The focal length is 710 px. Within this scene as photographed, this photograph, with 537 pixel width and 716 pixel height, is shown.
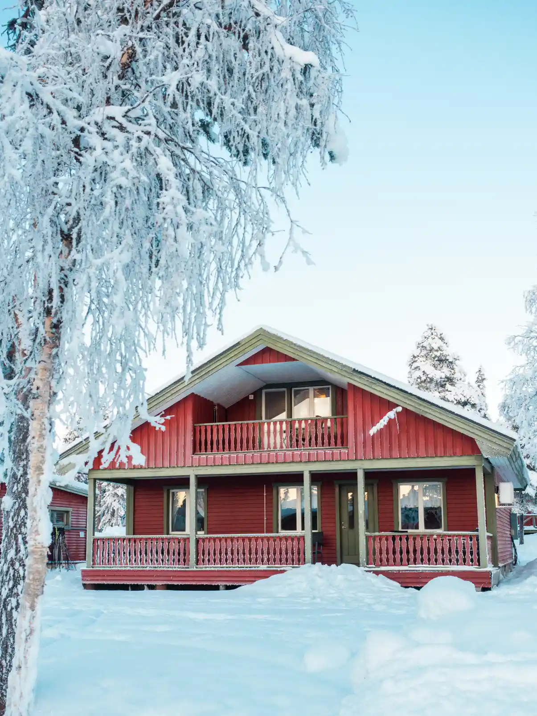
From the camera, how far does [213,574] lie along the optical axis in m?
17.3

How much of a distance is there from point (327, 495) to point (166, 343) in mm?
14018

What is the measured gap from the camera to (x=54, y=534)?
86.1 feet

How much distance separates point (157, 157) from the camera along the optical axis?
615 centimetres

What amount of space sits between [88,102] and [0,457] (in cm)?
466

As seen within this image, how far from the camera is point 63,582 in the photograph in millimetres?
19188

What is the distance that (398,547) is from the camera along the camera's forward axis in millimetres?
16406

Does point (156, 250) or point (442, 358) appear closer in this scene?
point (156, 250)

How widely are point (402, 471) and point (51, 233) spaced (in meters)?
14.4

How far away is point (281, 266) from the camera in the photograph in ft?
22.2

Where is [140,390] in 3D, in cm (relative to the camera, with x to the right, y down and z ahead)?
(-116, 30, 643)

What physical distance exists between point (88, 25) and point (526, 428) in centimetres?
2287

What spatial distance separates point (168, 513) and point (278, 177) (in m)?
15.1

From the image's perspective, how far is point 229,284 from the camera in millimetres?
6883

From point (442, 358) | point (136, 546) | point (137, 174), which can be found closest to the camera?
point (137, 174)

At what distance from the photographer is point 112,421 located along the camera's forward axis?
6590mm

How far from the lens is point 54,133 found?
591 cm

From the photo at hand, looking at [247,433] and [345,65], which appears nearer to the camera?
[345,65]

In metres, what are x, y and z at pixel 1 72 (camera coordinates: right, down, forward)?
(-2.13, -2.28, 5.66)

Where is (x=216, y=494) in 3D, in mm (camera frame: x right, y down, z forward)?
(-1472, 3884, 20250)

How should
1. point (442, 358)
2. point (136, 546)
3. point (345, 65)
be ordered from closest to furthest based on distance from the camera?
point (345, 65), point (136, 546), point (442, 358)

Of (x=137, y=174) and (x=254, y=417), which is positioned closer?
(x=137, y=174)

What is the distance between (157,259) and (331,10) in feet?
10.4
